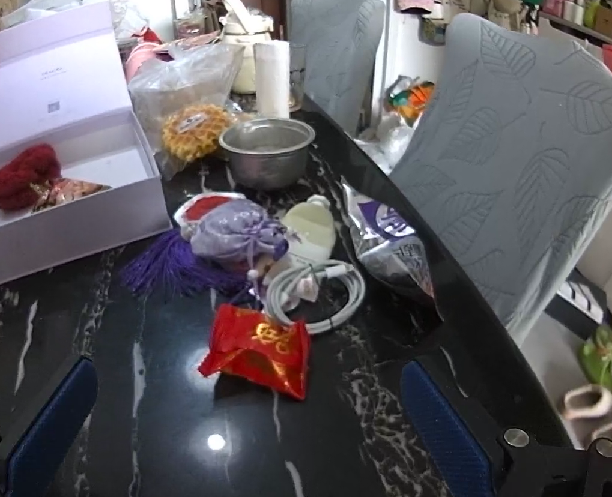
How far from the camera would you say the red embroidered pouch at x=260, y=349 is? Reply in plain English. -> It's about 0.20 m away.
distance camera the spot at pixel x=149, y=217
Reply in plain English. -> Close to 0.31 m.
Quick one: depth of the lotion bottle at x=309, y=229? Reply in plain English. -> The depth is 0.31 m.
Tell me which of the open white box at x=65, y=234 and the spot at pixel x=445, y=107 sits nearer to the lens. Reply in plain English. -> The open white box at x=65, y=234 is nearer.
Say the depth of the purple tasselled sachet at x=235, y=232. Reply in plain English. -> The depth is 0.27 m.
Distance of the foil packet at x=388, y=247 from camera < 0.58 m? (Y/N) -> Y
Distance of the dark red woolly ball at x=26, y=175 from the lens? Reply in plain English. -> Looks like 0.33 m.
